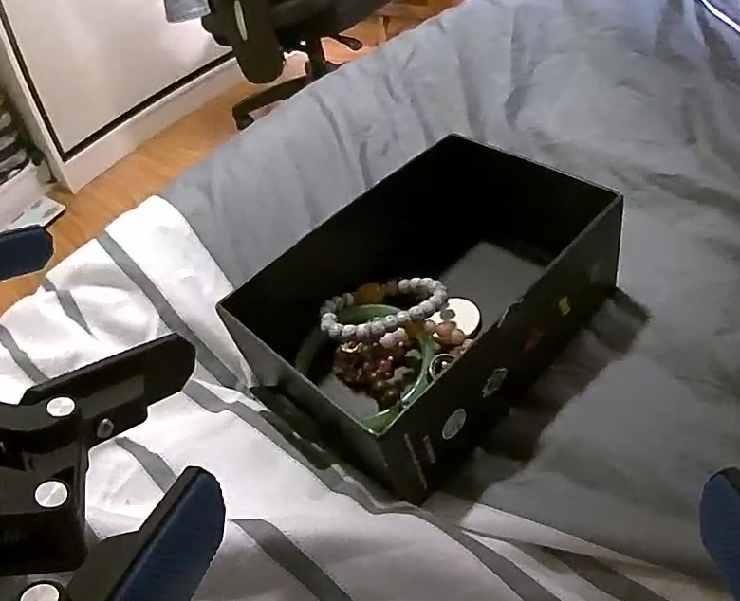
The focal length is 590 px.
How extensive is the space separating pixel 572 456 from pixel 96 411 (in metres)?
0.19

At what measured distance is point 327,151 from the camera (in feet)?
1.28

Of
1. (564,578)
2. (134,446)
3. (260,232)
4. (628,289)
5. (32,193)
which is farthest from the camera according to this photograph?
(32,193)

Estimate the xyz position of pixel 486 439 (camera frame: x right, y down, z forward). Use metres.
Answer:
(0.053, 0.064, 0.262)

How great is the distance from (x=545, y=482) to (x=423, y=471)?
0.05m

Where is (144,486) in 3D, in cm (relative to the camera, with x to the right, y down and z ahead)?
(-9.4, 7.4, 21.9)

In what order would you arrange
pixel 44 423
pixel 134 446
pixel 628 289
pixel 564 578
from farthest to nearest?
pixel 628 289
pixel 134 446
pixel 564 578
pixel 44 423

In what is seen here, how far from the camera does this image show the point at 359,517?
0.654 feet

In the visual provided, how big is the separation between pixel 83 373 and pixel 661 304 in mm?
278

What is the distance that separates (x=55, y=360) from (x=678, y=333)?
336 mm

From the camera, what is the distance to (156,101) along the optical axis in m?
1.96

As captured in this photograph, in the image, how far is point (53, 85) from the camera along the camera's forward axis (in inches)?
66.34

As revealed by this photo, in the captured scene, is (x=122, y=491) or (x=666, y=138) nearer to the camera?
(x=122, y=491)

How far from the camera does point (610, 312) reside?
0.981 feet

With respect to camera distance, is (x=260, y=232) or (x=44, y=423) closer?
(x=44, y=423)

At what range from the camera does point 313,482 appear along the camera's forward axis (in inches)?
9.22

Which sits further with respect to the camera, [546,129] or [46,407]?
[546,129]

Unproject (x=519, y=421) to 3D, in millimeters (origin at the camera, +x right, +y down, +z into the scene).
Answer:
(69, 57, 264)

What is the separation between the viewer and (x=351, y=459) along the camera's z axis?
0.25m

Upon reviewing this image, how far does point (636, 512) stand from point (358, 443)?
0.381 ft

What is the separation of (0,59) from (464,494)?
205.1 cm

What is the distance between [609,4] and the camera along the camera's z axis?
0.44 meters

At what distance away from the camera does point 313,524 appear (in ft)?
0.64
